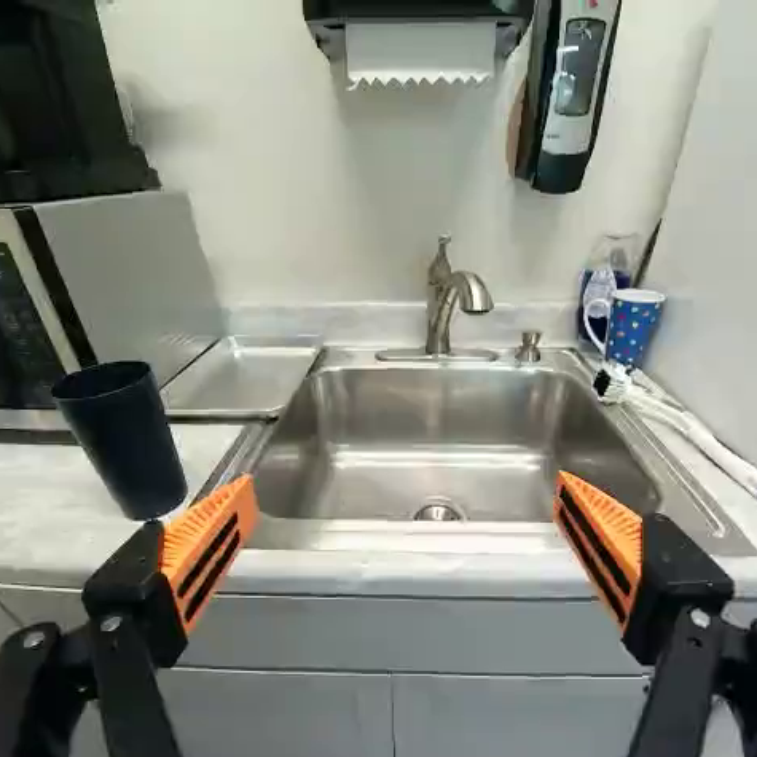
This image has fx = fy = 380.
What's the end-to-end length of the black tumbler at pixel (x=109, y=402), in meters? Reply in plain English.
Taking its longest dimension, the black tumbler at pixel (x=109, y=402) measures about 0.181 meters.

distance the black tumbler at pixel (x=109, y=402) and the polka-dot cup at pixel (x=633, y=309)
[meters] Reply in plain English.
The distance from the black tumbler at pixel (x=109, y=402) to the polka-dot cup at pixel (x=633, y=309) is 0.788 meters.

